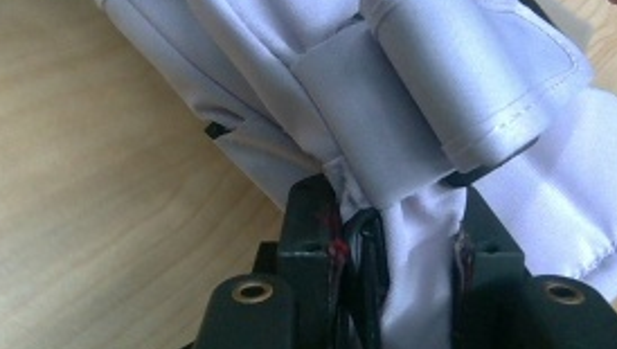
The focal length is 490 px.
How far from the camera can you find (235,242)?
0.588 feet

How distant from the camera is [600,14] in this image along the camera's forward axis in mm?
311

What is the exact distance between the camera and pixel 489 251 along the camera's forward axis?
0.257 feet

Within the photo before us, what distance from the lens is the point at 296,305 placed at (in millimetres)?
72

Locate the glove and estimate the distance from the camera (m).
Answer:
(228,21), 0.092 m

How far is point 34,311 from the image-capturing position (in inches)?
6.00

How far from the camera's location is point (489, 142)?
0.071m

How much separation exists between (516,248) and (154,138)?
0.149 meters

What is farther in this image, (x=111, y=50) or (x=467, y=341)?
(x=111, y=50)

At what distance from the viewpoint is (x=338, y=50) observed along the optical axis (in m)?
0.084

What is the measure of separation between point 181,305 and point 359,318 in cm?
9.7

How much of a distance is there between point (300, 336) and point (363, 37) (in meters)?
0.051

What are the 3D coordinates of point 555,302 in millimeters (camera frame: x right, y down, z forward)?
(36, 19, 68)

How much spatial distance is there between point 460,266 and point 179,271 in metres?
0.114

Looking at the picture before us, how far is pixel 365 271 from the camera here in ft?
0.279

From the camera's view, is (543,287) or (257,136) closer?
(543,287)

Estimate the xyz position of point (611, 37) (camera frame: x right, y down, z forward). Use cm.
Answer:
(19.2, -8.7, 30.3)

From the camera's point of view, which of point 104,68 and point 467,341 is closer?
point 467,341
